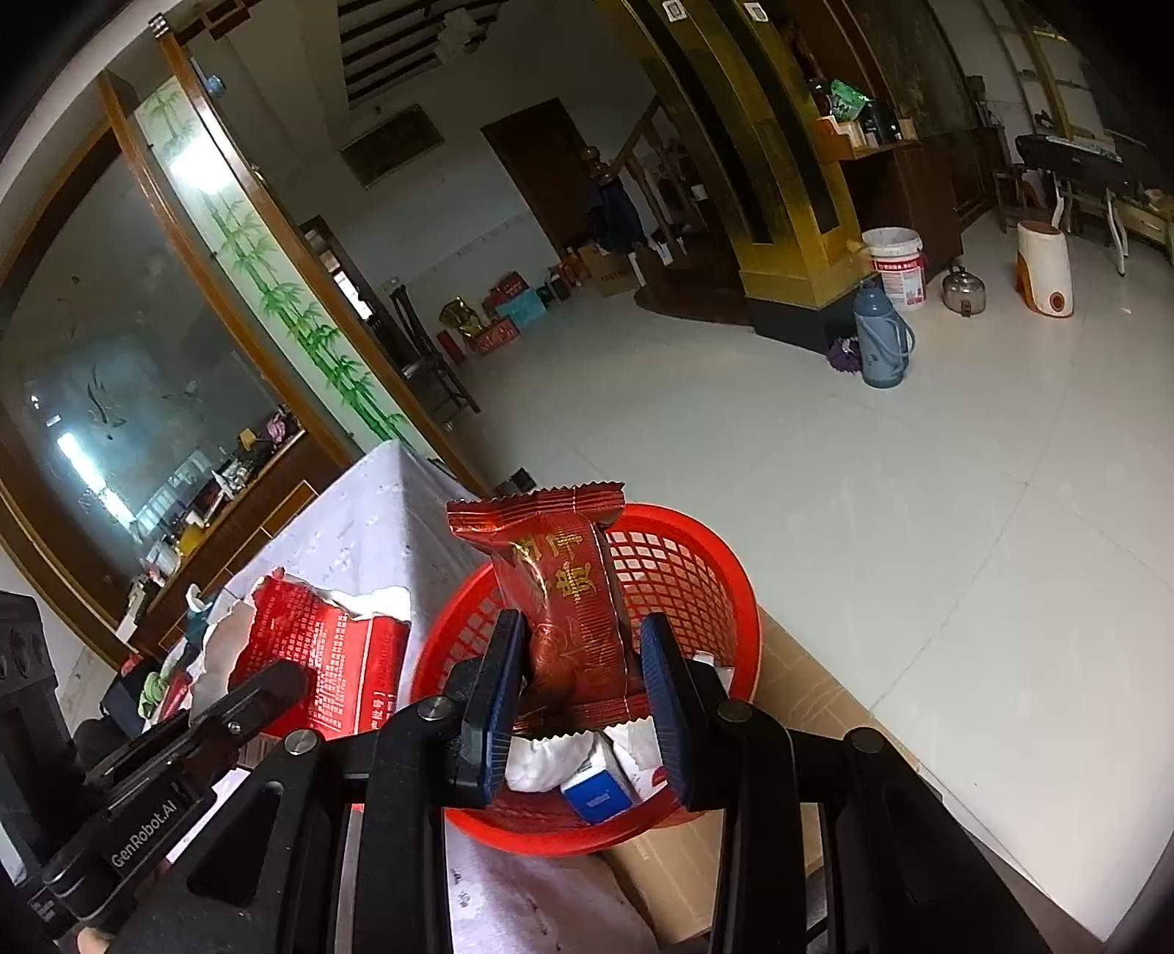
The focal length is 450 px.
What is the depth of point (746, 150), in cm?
117.3
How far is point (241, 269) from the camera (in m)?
0.91
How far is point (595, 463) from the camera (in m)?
1.85
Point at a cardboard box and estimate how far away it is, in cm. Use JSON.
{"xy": [613, 276], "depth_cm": 326.8}
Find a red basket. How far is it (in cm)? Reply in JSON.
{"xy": [674, 568], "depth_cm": 27.7}
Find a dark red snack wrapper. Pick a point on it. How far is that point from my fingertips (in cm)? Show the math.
Where the fingertips would meet: pixel (582, 629), depth ≈ 12.9 cm
Dark red snack wrapper: pixel (544, 541), depth ≈ 12.0 cm
Ahead = object depth − fingertip depth = 12.0 − 12.9 = -0.9 cm
Right of the fingertips ≈ -1.0 cm
Down from the fingertips ≈ -2.7 cm
Total distance = √(ahead² + right² + down²) = √((-0.9)² + (-1.0)² + (-2.7)²) = 3.0 cm
